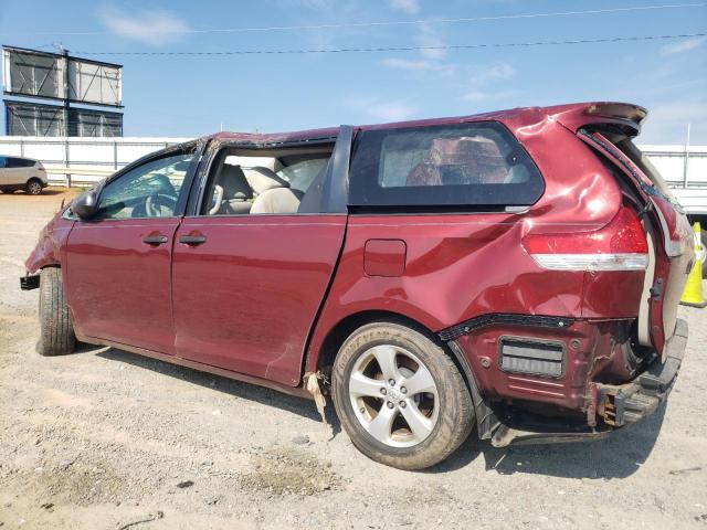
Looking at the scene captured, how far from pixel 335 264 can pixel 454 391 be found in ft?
2.91

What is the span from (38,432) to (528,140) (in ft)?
10.4

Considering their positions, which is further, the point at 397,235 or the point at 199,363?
the point at 199,363

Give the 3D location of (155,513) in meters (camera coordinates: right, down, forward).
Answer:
(-0.89, 1.12, 2.76)

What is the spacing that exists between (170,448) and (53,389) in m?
1.43

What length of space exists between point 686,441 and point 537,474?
3.52 ft

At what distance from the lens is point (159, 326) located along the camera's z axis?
4.10m

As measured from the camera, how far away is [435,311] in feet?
9.46

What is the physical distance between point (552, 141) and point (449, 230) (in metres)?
0.62

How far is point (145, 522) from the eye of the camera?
106 inches

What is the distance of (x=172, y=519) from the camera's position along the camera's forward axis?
2.73 metres

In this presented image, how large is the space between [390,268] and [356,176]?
0.61 m

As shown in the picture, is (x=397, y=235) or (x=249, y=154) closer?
(x=397, y=235)

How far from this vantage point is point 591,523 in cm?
269

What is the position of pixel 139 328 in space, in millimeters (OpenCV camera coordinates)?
(-1479, 439, 4238)

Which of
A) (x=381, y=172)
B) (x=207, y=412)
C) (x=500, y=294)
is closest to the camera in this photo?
(x=500, y=294)

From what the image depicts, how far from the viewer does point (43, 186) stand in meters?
25.9

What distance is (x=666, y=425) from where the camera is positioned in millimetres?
3799

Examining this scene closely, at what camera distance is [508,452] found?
134 inches

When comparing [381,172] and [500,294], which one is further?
[381,172]

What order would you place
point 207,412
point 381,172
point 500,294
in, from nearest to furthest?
point 500,294 < point 381,172 < point 207,412

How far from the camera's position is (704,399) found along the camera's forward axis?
4.27 m

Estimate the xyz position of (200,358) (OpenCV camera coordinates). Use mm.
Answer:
(-976, 596, 3910)
